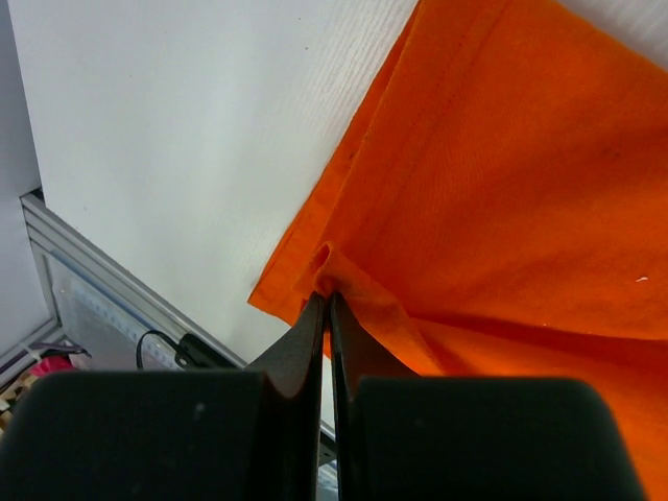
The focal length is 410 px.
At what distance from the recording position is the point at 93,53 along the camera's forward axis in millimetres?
246

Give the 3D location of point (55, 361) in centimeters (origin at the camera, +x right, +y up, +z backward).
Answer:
(-48.8, -19.0, -70.7)

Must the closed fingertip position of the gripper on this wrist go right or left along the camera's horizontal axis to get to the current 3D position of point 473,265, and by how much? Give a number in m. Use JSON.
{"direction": "right", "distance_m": 0.069}

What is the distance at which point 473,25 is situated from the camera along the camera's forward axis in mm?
145

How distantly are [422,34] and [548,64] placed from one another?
0.046m

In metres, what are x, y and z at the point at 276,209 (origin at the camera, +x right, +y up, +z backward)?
(-0.036, 0.027, -0.252)

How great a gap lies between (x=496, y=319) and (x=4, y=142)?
1.378 feet

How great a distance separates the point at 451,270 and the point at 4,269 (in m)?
0.508

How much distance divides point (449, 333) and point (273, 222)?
125 mm

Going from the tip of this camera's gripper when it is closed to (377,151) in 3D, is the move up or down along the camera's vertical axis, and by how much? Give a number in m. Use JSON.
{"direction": "up", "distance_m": 0.064}

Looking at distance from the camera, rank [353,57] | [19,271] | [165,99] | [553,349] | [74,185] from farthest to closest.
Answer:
1. [19,271]
2. [74,185]
3. [165,99]
4. [553,349]
5. [353,57]

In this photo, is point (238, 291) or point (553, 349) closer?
point (553, 349)

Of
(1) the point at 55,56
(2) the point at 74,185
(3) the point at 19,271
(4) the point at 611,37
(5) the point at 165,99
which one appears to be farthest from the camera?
(3) the point at 19,271

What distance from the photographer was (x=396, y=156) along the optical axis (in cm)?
18.4

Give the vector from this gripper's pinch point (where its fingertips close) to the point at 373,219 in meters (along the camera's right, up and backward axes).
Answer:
(0.023, 0.035, -0.058)

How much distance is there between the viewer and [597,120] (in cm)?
14.5

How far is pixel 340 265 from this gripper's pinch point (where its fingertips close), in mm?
16

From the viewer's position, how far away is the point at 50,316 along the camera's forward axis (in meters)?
0.611

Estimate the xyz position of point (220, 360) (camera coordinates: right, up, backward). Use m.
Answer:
(-0.116, -0.110, -0.416)

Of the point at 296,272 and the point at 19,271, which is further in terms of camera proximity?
the point at 19,271

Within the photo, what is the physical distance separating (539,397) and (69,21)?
1.008ft

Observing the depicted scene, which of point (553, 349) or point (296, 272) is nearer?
point (553, 349)

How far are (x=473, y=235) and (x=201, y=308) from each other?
272 millimetres

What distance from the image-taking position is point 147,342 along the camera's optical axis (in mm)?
467

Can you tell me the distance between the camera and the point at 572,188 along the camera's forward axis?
160mm

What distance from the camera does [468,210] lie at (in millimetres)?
183

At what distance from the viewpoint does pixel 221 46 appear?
201 millimetres
